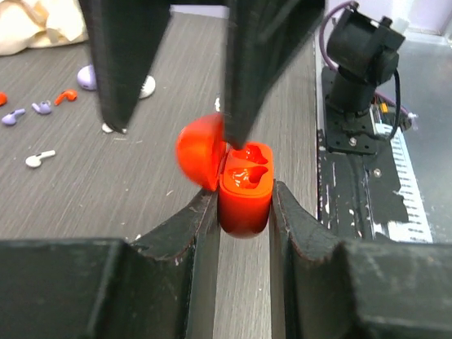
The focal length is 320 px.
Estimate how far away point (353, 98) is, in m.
0.46
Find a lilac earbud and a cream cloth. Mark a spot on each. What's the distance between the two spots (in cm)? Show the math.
Lilac earbud: at (10, 120), depth ≈ 42.3 cm
Cream cloth: at (31, 11), depth ≈ 51.0 cm
Gap across the image ≈ 18.7 cm
Depth gap = 51.0 − 42.3 = 8.7 cm
Distance = √(gap across the image² + depth gap²) = √(18.7² + 8.7²) = 20.6 cm
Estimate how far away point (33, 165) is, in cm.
38.1
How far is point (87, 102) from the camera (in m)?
0.47
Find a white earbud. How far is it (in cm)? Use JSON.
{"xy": [33, 161], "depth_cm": 38.2}
